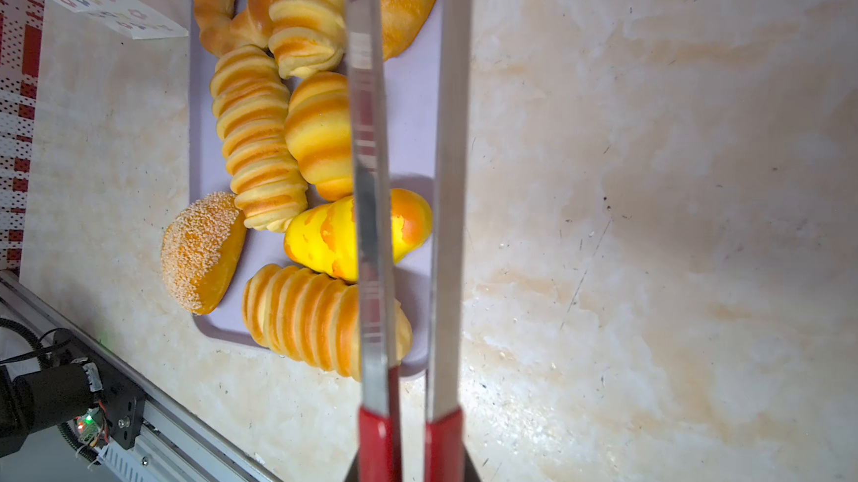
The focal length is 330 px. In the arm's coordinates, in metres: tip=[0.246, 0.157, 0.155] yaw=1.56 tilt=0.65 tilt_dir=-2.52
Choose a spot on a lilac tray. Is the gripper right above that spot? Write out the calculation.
Lilac tray: pixel (412, 70)
Spot straight below the gripper: (494, 344)
Offset right in the image ≈ -0.054 m
Offset up in the image ≈ 0.184 m
Image right, in the arm's axes = (cos(yaw), sin(yaw)) = (cos(1.56), sin(1.56)) = (0.011, 1.000)
Image up, in the arm's axes = (-sin(yaw), cos(yaw)) = (-1.000, 0.011)
Move = offset right · image right + offset up · image up = -0.054 · (0.011, 1.000) + 0.184 · (-1.000, 0.011) = (-0.185, -0.052) m
Goal = tip + move = (0.246, 0.157) + (-0.185, -0.052) = (0.061, 0.105) m
Length of the move = √((-0.185)² + (-0.052)²) = 0.192 m
Lined up (within 0.02 m)? 0.192 ≥ 0.02, so no
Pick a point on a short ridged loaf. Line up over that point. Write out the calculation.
Short ridged loaf: pixel (248, 90)
Spot straight below the gripper: (494, 344)
Offset right in the image ≈ -0.181 m
Offset up in the image ≈ 0.181 m
Image right, in the arm's axes = (cos(yaw), sin(yaw)) = (cos(1.56), sin(1.56)) = (0.011, 1.000)
Image up, in the arm's axes = (-sin(yaw), cos(yaw)) = (-1.000, 0.011)
Move = offset right · image right + offset up · image up = -0.181 · (0.011, 1.000) + 0.181 · (-1.000, 0.011) = (-0.183, -0.179) m
Goal = tip + move = (0.246, 0.157) + (-0.183, -0.179) = (0.063, -0.022) m
Length of the move = √((-0.183)² + (-0.179)²) = 0.256 m
Lined up already (within 0.02 m)? 0.256 ≥ 0.02, so no
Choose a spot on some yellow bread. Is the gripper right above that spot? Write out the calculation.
Yellow bread: pixel (300, 306)
Spot straight below the gripper: (494, 344)
Offset right in the image ≈ -0.123 m
Offset up in the image ≈ 0.024 m
Image right, in the arm's axes = (cos(yaw), sin(yaw)) = (cos(1.56), sin(1.56)) = (0.011, 1.000)
Image up, in the arm's axes = (-sin(yaw), cos(yaw)) = (-1.000, 0.011)
Move = offset right · image right + offset up · image up = -0.123 · (0.011, 1.000) + 0.024 · (-1.000, 0.011) = (-0.025, -0.123) m
Goal = tip + move = (0.246, 0.157) + (-0.025, -0.123) = (0.221, 0.034) m
Length of the move = √((-0.025)² + (-0.123)²) = 0.126 m
Lined up (within 0.02 m)? 0.126 ≥ 0.02, so no
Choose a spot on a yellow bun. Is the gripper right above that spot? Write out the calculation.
Yellow bun: pixel (205, 236)
Spot straight below the gripper: (494, 344)
Offset right in the image ≈ -0.227 m
Offset up in the image ≈ 0.075 m
Image right, in the arm's axes = (cos(yaw), sin(yaw)) = (cos(1.56), sin(1.56)) = (0.011, 1.000)
Image up, in the arm's axes = (-sin(yaw), cos(yaw)) = (-1.000, 0.011)
Move = offset right · image right + offset up · image up = -0.227 · (0.011, 1.000) + 0.075 · (-1.000, 0.011) = (-0.077, -0.226) m
Goal = tip + move = (0.246, 0.157) + (-0.077, -0.226) = (0.169, -0.069) m
Length of the move = √((-0.077)² + (-0.226)²) = 0.239 m
Lined up (within 0.02 m)? 0.239 ≥ 0.02, so no
